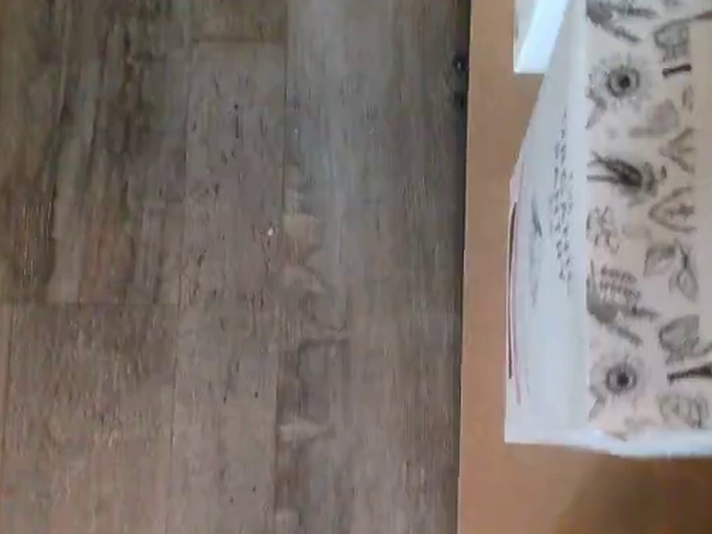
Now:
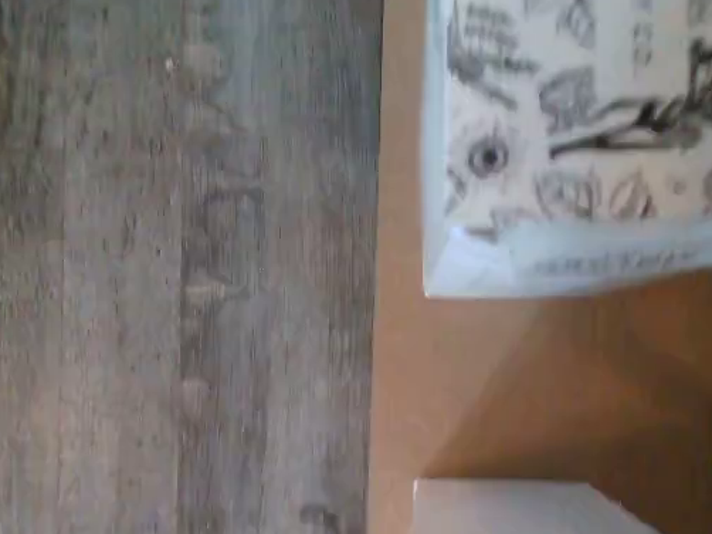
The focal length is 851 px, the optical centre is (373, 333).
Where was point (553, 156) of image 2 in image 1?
[671, 381]
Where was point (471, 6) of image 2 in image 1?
[604, 268]
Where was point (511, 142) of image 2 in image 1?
[638, 369]
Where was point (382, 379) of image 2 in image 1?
[468, 517]
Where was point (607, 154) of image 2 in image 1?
[711, 380]
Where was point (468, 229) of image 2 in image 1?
[607, 431]
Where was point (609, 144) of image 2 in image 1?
[711, 373]
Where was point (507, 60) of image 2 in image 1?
[633, 308]
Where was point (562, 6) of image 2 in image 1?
[673, 270]
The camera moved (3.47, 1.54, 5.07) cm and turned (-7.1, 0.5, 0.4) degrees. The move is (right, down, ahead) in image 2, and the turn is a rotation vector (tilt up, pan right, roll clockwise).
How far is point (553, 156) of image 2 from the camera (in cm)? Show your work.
Same point in image 1: (671, 381)
Lens distortion: small
With the camera's turn undone = (671, 381) rotated by (7.1, -0.5, -0.4) degrees = (663, 273)
Parallax in y = 273 - 156 = 117 px
Pixels from centre = 273 - 333 = -60 px
Depth = (focal length * move down - pixels from centre * move ahead) / parallax = (851 * 1.54 - (-60) * 5.07) / 117 = (1310.54 - (-304.2)) / 117 = 1614.74 / 117 = 13.8 cm
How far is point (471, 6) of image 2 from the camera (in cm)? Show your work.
Same point in image 1: (604, 268)
Lens distortion: small
With the camera's turn undone = (604, 268) rotated by (7.1, -0.5, -0.4) degrees = (599, 159)
Parallax in y = 159 - 6 = 153 px
Pixels from centre = 159 - 333 = -174 px
Depth = (focal length * move down - pixels from centre * move ahead) / parallax = (851 * 1.54 - (-174) * 5.07) / 153 = (1310.54 - (-882.18)) / 153 = 2192.72 / 153 = 14.3 cm
